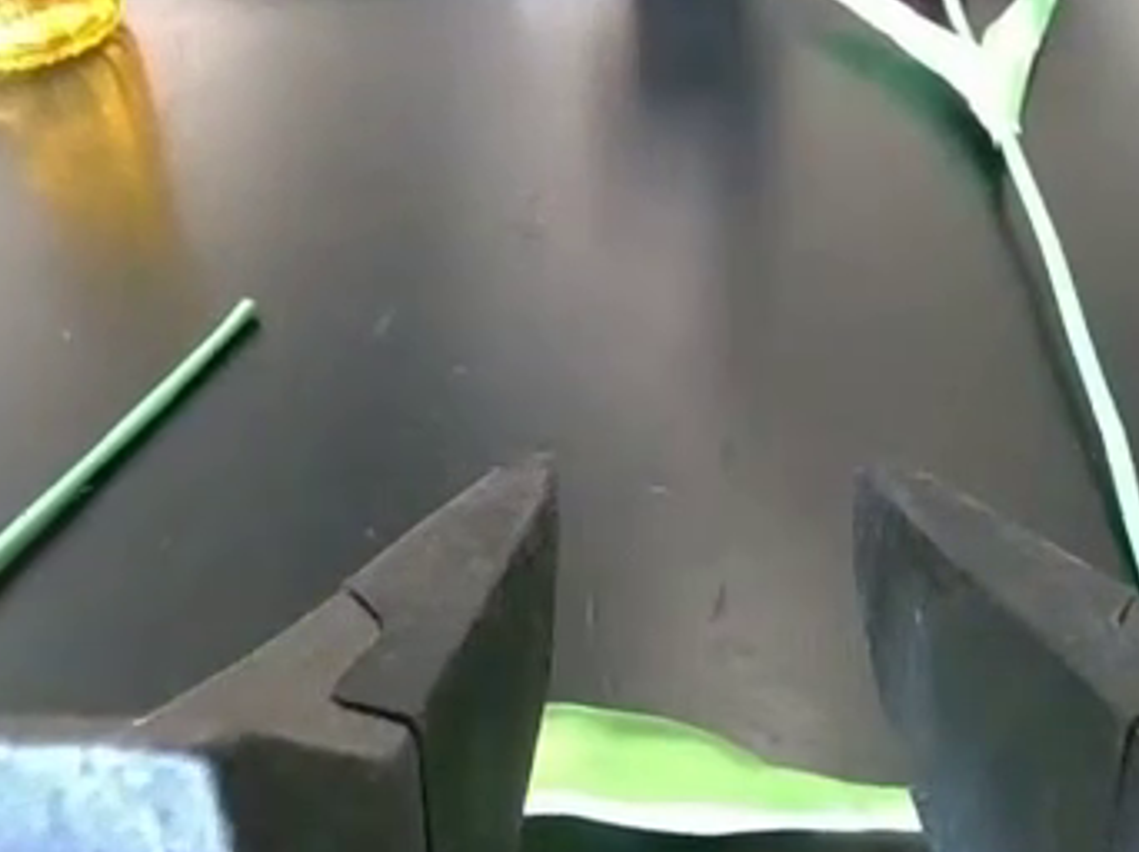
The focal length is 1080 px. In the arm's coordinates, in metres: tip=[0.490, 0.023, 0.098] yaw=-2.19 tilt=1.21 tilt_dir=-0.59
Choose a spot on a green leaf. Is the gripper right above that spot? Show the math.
Green leaf: pixel (711, 790)
Spot straight below the gripper: below the image
Gap right in the image ≈ -0.003 m
Gap up in the image ≈ 0.010 m
Image right, in the arm's axes = (cos(yaw), sin(yaw)) = (cos(-2.19), sin(-2.19)) = (-0.580, -0.814)
Image up, in the arm's axes = (-sin(yaw), cos(yaw)) = (0.814, -0.580)
Move = gap right · image right + gap up · image up = -0.003 · (-0.580, -0.814) + 0.010 · (0.814, -0.580) = (0.010, -0.003) m
Target = tip + move = (0.490, 0.023) + (0.010, -0.003) = (0.500, 0.020) m
Length of the move = √(0.010² + (-0.003)²) = 0.010 m
Lined up (within 0.02 m)? 0.010 < 0.02, so yes
